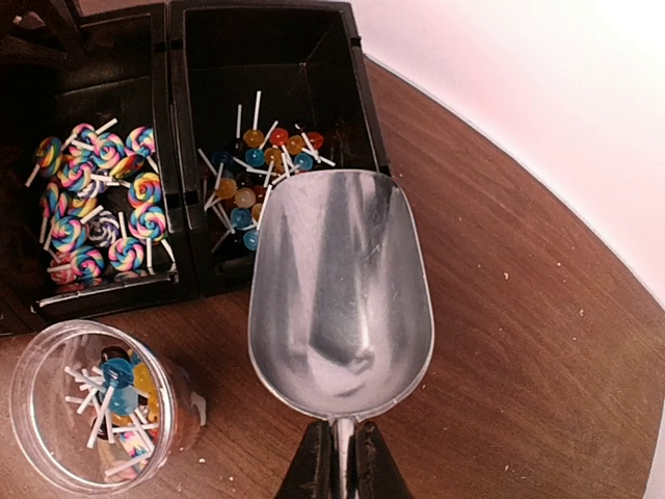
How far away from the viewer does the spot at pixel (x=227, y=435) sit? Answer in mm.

194 mm

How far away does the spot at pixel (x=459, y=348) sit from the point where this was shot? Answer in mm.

260 mm

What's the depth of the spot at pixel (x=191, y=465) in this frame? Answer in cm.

18 cm

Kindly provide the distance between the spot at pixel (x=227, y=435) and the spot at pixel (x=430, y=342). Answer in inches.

6 in

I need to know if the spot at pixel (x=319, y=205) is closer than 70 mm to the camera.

No

